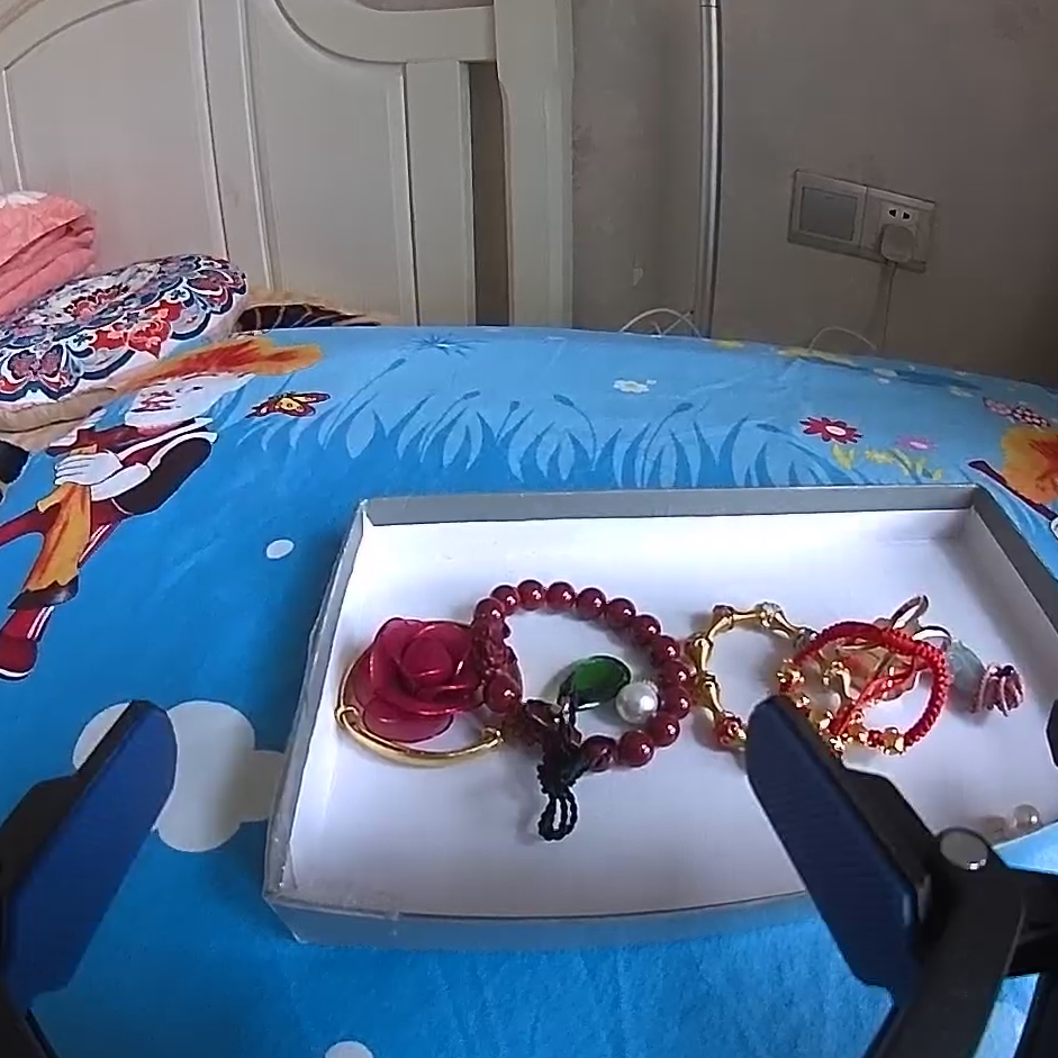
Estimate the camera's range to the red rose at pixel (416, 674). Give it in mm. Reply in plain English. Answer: The red rose at pixel (416, 674) sits 213 mm from the camera.
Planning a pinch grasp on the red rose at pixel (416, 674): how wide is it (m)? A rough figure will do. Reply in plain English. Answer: In reality, the red rose at pixel (416, 674) is 0.04 m wide.
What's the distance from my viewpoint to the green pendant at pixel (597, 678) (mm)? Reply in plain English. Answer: The green pendant at pixel (597, 678) lies at roughly 230 mm from the camera.
